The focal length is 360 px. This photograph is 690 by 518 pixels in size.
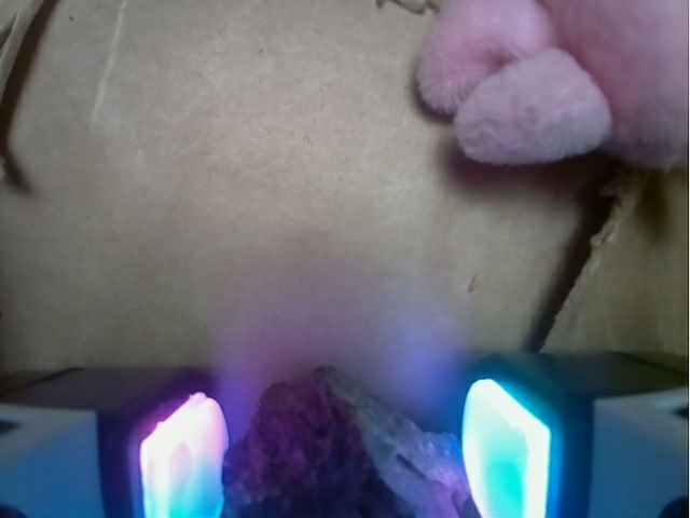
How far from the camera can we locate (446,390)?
68mm

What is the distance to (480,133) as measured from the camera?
0.170ft

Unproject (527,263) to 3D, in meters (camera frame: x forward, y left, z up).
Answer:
(0.067, -0.039, 0.000)

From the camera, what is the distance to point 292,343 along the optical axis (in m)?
0.064

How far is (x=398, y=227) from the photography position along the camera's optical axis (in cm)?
6.4

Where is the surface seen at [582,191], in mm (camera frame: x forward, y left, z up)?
(67, -50, 14)

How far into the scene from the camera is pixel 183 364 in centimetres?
6.2

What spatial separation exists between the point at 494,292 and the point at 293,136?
0.047m

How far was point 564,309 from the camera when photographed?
0.223 feet

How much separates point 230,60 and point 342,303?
4.6 cm

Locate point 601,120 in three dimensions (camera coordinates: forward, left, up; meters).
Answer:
(0.044, -0.036, 0.019)

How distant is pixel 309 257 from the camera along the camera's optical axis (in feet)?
0.206

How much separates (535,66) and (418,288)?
0.039 meters

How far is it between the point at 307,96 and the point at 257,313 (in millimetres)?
39

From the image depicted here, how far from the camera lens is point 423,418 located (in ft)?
0.223

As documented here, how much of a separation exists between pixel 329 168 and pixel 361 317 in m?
0.027

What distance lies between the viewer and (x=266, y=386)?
6.4 centimetres

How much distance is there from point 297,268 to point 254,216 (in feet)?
0.038
